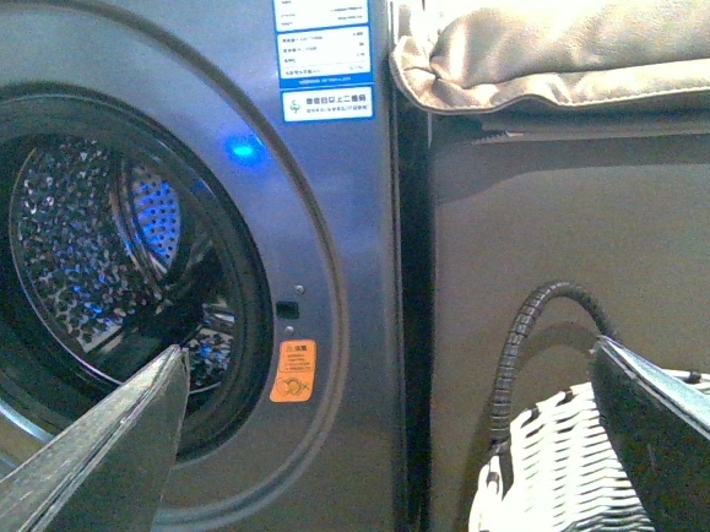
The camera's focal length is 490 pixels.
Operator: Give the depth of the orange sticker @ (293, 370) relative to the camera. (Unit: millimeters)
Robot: Around 405 millimeters.
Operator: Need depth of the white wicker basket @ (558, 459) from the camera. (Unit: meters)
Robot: Around 0.326 meters.
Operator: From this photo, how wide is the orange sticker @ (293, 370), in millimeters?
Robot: Around 32 millimeters.
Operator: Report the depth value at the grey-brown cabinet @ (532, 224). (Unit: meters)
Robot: Around 0.338 meters.
